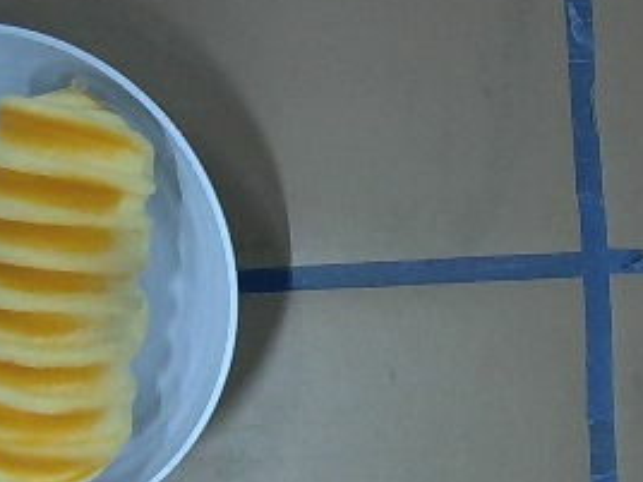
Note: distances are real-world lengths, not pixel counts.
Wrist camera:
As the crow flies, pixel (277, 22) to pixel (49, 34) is 0.091 m.
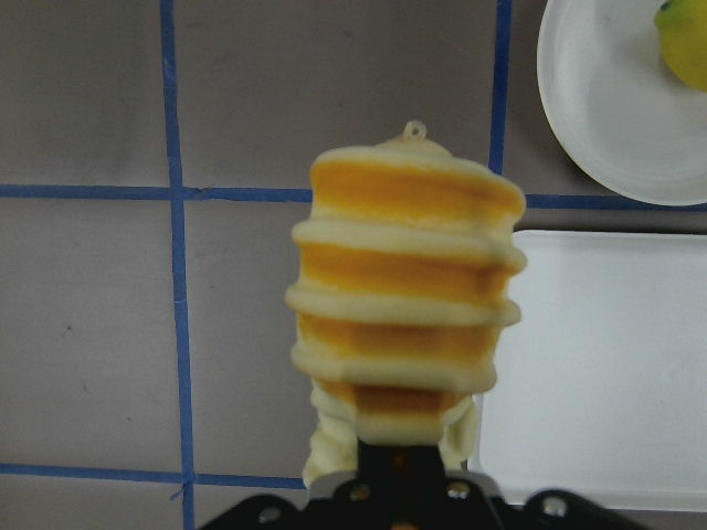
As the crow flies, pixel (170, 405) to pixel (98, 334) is 0.082 m.
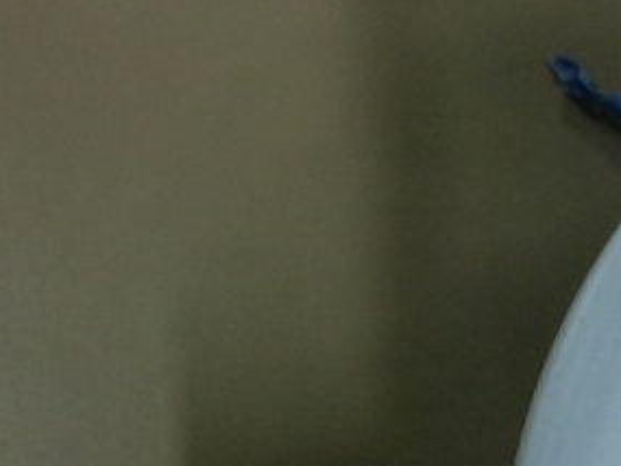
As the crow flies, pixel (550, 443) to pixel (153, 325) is 0.077 m.
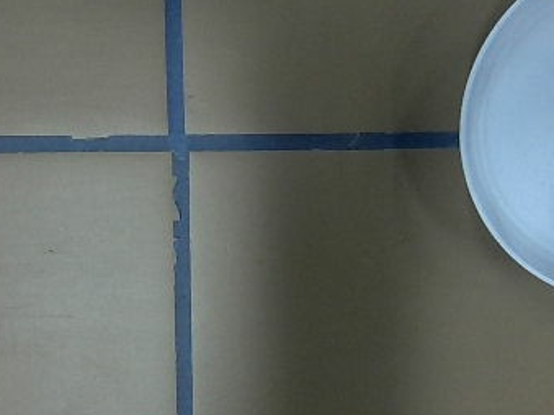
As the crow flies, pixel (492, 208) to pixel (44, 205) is 0.263 m.
